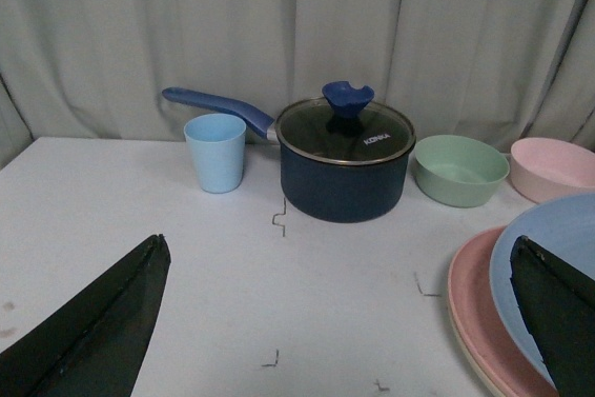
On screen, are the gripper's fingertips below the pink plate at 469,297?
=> No.
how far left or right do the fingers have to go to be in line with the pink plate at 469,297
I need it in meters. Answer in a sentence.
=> The lateral move that lines the hand up with the pink plate at 469,297 is 0.154 meters right.
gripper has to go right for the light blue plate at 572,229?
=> yes
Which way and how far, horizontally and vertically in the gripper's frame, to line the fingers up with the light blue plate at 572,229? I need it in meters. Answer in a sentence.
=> The alignment correction needed for the light blue plate at 572,229 in the gripper frame is 0.269 meters right and 0.205 meters down.
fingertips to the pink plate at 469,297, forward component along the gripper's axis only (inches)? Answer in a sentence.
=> Along the tool axis, the pink plate at 469,297 sits beyond the tool tip by 7.4 inches.
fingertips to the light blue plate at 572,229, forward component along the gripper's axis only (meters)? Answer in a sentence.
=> Counting only the direction the gripper points, the light blue plate at 572,229 is ahead of the jaw tips by 0.241 meters.
